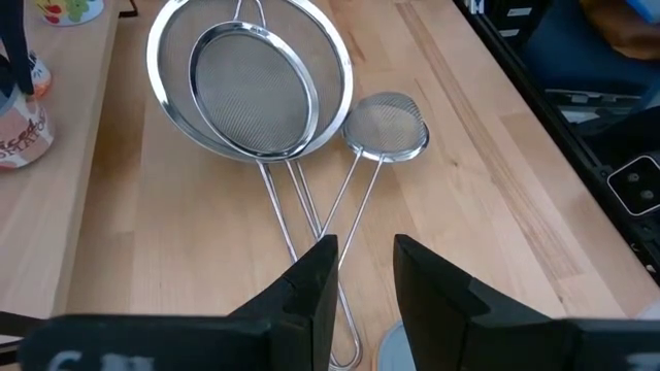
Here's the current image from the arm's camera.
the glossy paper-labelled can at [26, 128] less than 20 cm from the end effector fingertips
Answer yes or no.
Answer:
no
